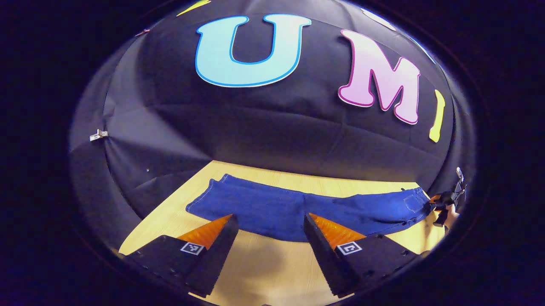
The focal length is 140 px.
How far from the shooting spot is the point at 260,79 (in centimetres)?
29.6

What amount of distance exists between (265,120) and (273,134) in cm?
5.7

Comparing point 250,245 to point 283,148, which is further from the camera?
point 283,148

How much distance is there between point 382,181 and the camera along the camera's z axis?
465mm

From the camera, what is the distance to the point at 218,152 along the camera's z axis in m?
0.52

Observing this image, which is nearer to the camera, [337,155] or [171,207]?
[171,207]

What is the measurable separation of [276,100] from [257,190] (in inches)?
12.11

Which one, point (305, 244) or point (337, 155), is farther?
point (337, 155)

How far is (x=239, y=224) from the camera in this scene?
0.29 metres

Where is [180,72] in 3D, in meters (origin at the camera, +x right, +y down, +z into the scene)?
(-0.305, -0.318, 0.292)

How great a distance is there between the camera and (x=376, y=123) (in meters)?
0.31

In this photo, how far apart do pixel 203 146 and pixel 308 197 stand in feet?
1.46

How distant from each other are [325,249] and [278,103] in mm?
356

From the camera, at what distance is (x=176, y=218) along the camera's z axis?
0.26m

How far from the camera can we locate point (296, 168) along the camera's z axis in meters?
0.50

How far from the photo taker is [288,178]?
50.1 cm

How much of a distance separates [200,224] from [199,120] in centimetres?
37.1

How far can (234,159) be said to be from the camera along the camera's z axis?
527mm

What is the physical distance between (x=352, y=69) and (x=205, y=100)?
43.3 centimetres

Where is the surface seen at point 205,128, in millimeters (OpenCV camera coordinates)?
(-233, -110, 430)

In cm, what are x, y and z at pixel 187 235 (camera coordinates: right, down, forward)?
(-7.6, 8.1, 8.4)
